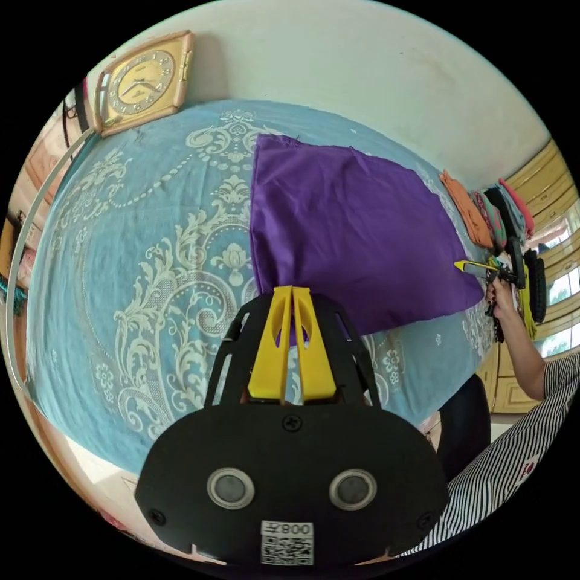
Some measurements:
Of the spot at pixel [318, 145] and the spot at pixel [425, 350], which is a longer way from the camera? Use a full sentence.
Of the spot at pixel [318, 145] and the spot at pixel [425, 350], the one with the larger depth is the spot at pixel [318, 145].
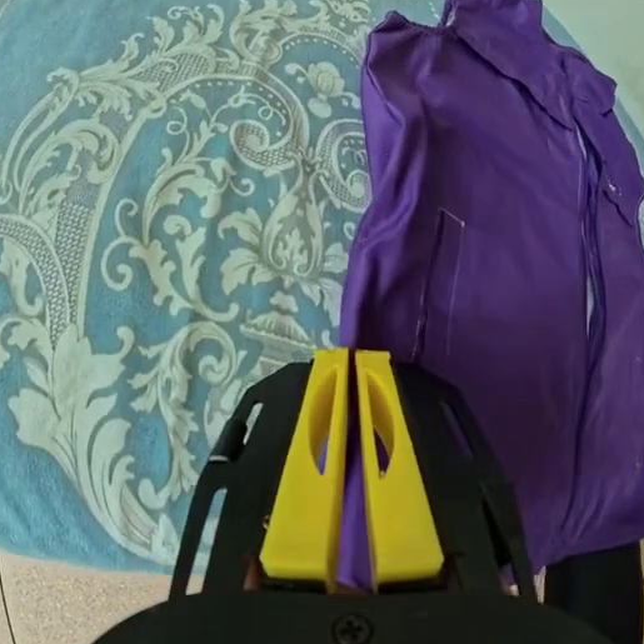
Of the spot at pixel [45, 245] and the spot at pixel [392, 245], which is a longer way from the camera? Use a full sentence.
Of the spot at pixel [45, 245] and the spot at pixel [392, 245], the one with the larger depth is the spot at pixel [392, 245].
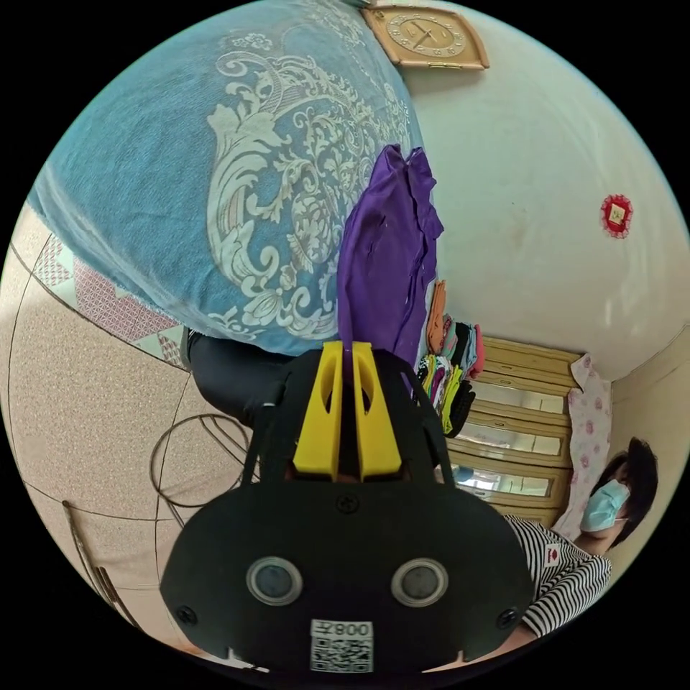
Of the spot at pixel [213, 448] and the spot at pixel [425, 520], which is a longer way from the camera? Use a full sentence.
Of the spot at pixel [213, 448] and the spot at pixel [425, 520], the one with the larger depth is the spot at pixel [213, 448].
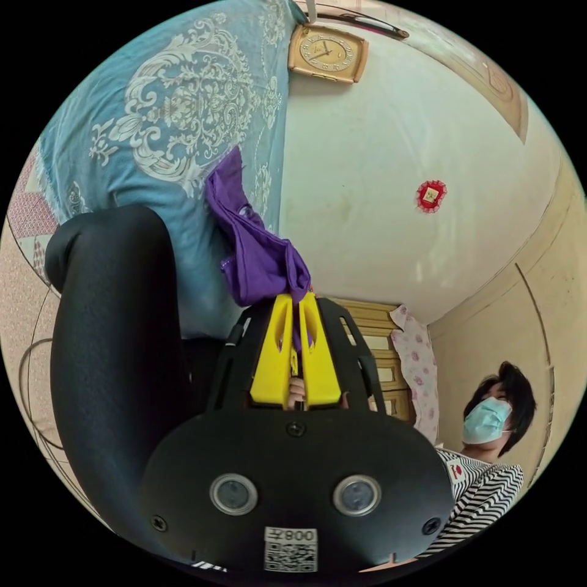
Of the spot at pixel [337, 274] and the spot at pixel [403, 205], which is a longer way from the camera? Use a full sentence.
Of the spot at pixel [337, 274] and the spot at pixel [403, 205], the one with the larger depth is the spot at pixel [337, 274].
